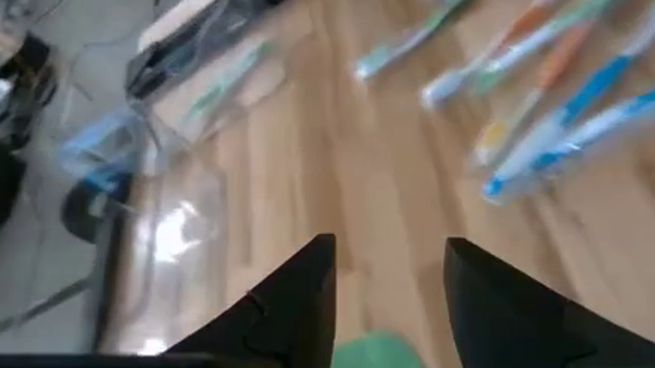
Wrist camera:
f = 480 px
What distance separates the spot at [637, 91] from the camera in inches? The camera is 12.4 inches from the spot at [637, 91].
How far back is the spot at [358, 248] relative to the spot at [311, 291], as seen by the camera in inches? Looks like 12.5 inches.
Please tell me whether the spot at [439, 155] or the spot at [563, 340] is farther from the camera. The spot at [439, 155] is the farther one.
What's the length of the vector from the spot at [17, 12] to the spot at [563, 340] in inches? 234.5 inches
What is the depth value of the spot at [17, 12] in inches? The camera is 191.3 inches from the spot at [17, 12].
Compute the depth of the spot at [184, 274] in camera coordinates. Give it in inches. 20.2 inches.
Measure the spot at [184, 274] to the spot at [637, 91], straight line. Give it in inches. ~17.3 inches
